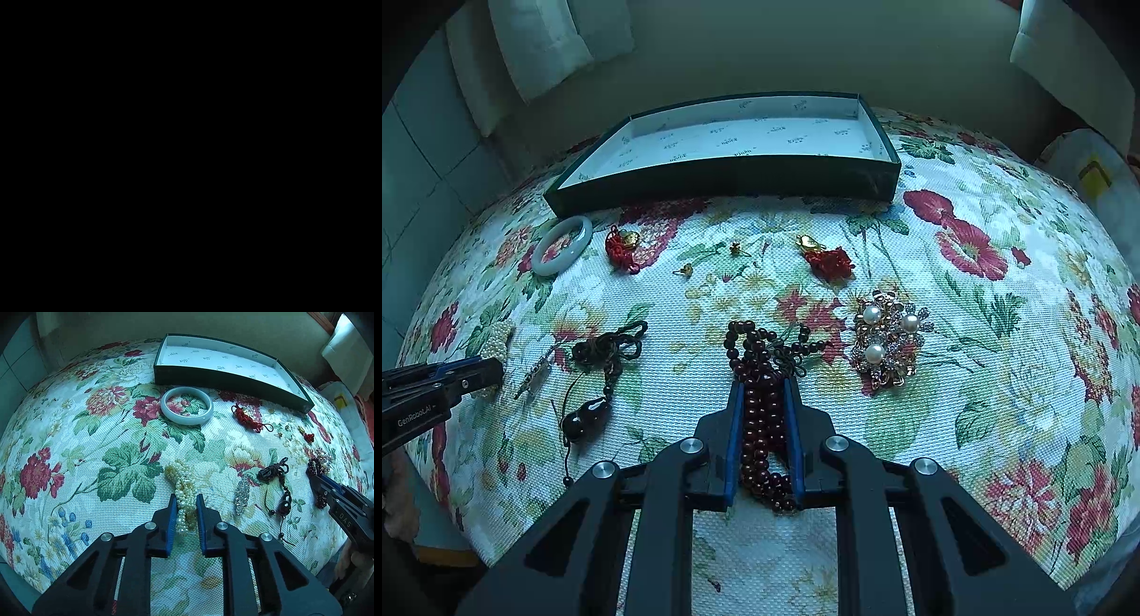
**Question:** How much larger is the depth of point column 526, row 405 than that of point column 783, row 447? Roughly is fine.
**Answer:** About 2 cm.

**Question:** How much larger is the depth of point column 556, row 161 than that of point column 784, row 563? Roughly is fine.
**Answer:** About 34 cm.

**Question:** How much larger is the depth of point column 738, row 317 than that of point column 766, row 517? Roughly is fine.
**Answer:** About 6 cm.

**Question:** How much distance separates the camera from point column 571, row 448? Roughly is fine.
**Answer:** About 12 cm.

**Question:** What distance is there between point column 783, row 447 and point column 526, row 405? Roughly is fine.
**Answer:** About 16 cm.

